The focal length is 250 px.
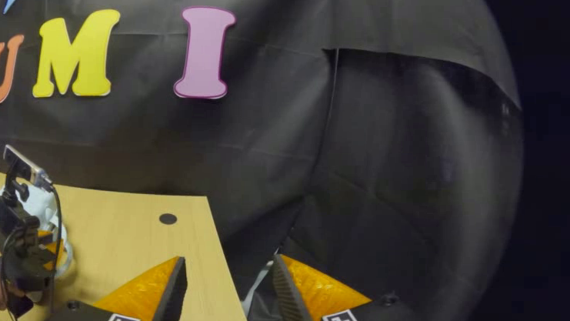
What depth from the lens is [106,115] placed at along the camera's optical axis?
62.7 centimetres

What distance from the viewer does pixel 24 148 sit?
0.506m

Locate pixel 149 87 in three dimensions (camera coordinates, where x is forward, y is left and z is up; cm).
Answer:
(65.8, 39.4, 26.1)

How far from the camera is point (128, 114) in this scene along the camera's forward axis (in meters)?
0.658

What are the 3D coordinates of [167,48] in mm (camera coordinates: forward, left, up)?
(637, 330, 395)

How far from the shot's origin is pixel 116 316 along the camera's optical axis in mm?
57

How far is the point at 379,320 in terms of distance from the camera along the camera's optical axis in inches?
2.70

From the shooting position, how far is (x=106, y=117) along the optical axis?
0.628 meters

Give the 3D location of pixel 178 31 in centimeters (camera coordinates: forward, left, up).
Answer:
(63.4, 29.4, 45.5)

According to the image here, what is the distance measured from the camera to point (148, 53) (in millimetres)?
620

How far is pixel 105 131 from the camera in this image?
2.098 ft

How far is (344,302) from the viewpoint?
92 millimetres
